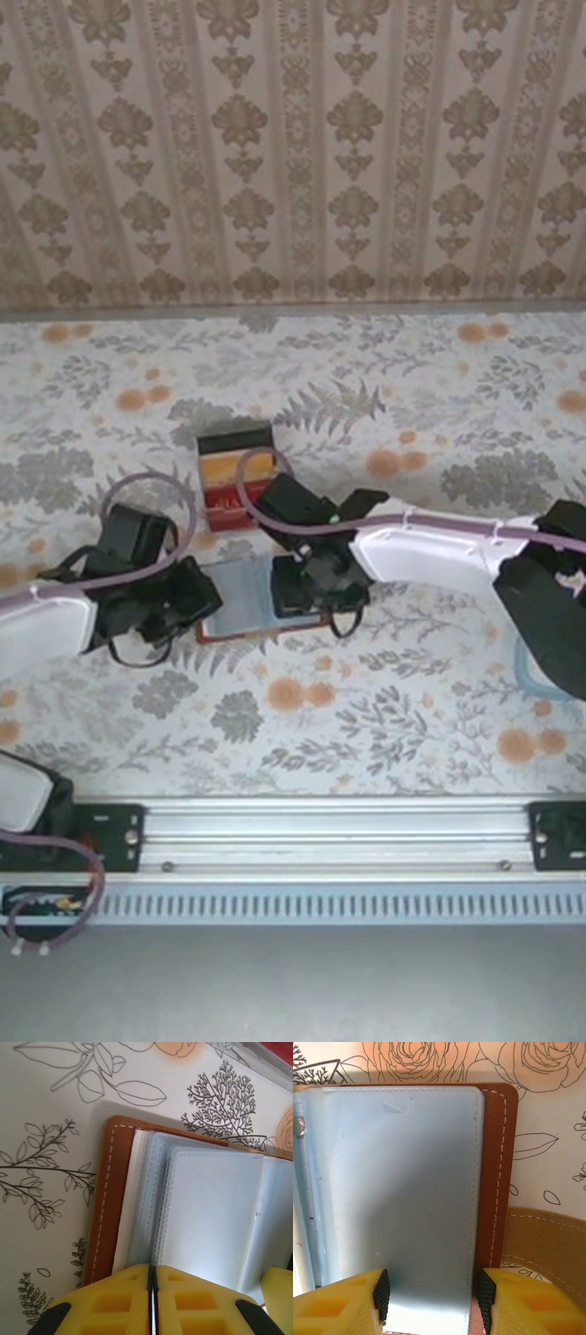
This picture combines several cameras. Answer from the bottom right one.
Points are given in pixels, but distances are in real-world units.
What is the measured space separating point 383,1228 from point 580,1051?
0.280 feet

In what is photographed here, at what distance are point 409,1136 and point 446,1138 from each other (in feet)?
0.04

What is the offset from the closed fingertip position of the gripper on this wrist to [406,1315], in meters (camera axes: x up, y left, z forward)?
(-0.015, 0.011, 0.001)

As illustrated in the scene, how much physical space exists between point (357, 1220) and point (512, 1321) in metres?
0.06

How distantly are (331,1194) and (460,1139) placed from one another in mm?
51

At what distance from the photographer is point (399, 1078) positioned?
0.270 feet

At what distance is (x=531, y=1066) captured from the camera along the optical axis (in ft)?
0.25

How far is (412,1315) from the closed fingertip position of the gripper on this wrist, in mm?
18

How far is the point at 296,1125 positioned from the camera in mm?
83

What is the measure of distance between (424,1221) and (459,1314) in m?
0.04

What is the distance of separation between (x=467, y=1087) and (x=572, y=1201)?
5.2 centimetres

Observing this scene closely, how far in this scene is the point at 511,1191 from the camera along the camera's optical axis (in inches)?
3.38

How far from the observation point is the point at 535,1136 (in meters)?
0.08

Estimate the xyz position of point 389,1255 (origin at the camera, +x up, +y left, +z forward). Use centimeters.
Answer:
(-2.5, 1.9, 8.9)

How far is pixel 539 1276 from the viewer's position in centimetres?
9.0

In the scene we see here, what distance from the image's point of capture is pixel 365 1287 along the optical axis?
73 mm

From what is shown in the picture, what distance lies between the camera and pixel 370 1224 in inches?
3.40

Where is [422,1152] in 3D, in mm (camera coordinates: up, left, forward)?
(12, 6, 78)

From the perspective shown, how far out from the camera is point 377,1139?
0.256 ft

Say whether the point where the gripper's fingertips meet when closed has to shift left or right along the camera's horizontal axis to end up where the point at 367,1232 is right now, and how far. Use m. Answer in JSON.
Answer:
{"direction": "left", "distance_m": 0.025}

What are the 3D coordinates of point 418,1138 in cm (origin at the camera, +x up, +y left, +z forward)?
(1.6, 0.7, 7.6)
